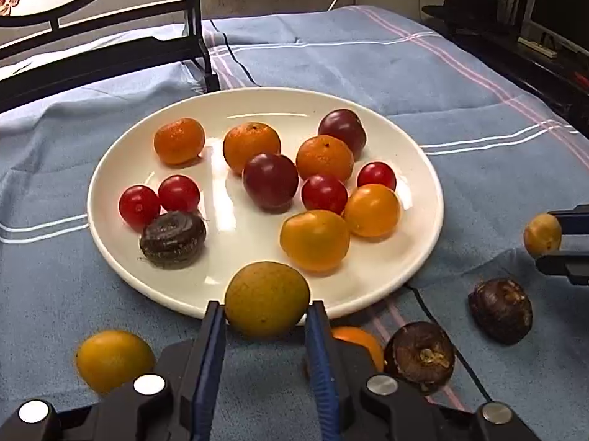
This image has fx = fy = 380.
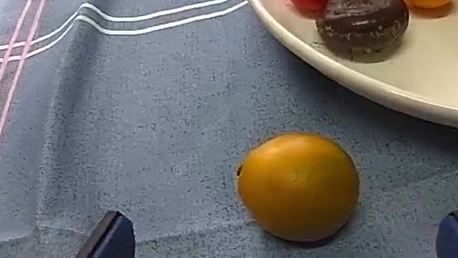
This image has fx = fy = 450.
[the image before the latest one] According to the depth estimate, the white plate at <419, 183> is 0.271 m from the camera.
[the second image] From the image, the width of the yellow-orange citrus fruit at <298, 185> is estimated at 0.039 m.
